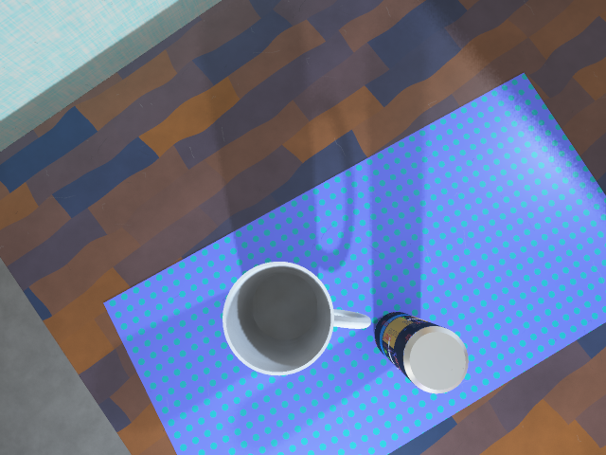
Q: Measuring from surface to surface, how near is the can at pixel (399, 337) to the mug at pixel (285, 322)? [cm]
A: 2.1 cm
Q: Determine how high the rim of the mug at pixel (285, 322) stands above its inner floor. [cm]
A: 11.9 cm
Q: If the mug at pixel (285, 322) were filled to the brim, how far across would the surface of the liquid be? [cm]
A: 8.9 cm
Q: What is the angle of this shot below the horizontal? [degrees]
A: 83 deg
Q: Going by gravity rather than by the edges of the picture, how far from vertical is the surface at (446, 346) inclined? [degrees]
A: 90 deg
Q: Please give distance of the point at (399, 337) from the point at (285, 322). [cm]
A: 14.5 cm
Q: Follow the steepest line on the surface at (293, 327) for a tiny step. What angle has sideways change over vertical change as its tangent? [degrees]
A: 90 deg
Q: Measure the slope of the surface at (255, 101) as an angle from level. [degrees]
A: 0 deg
